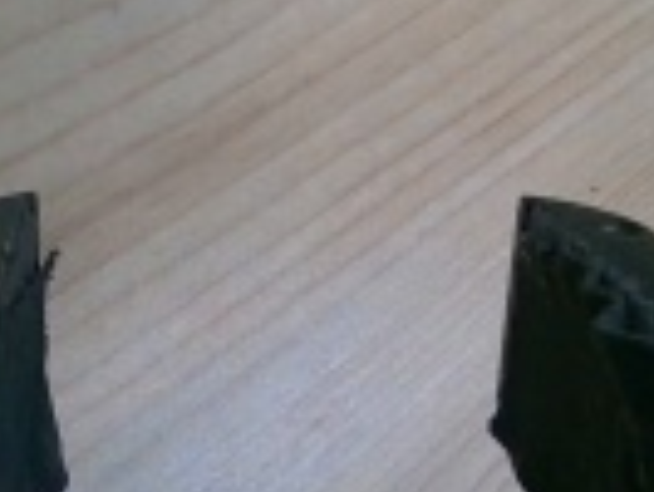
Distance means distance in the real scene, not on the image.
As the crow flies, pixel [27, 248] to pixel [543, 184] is 10.2 centimeters.
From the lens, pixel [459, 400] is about 16.7 centimeters away.
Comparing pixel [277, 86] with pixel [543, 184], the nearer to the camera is pixel [277, 86].
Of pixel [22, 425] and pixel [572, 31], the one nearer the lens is pixel [22, 425].
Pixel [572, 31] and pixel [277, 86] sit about 5.9 centimeters from each other.
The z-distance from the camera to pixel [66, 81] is 12.7 centimeters.
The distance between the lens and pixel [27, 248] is 9.5 centimeters.
